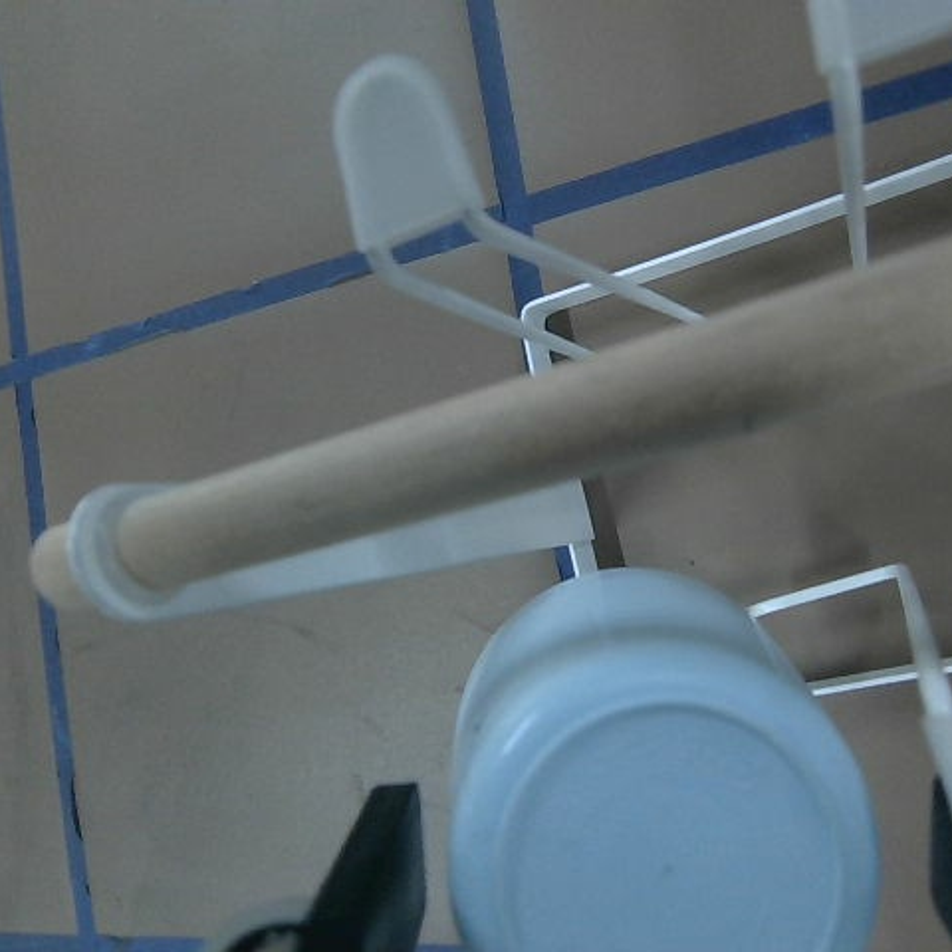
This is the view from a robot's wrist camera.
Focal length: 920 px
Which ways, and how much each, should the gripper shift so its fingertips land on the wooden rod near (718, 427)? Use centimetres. 0.0 cm right / 7.0 cm up / 5.7 cm back.
